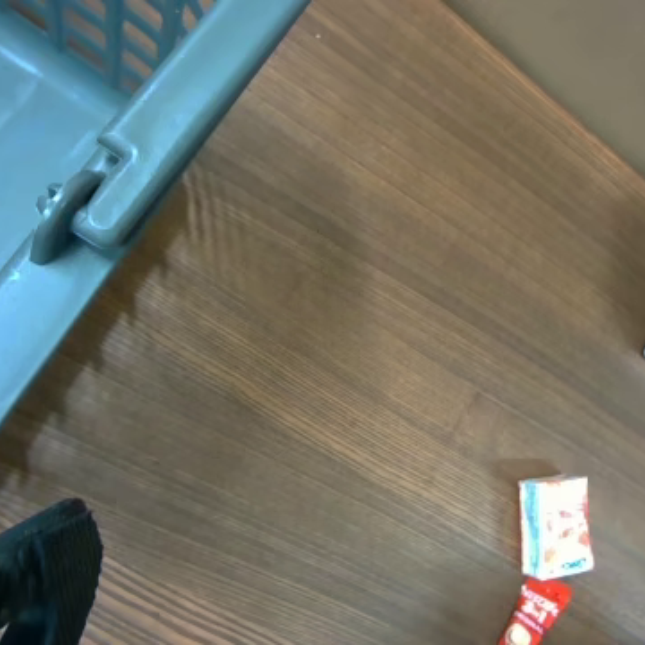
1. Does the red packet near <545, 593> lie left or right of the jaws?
right
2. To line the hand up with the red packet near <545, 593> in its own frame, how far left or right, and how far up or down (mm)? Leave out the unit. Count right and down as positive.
[120, 314]
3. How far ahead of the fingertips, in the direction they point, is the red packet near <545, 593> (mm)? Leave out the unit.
241
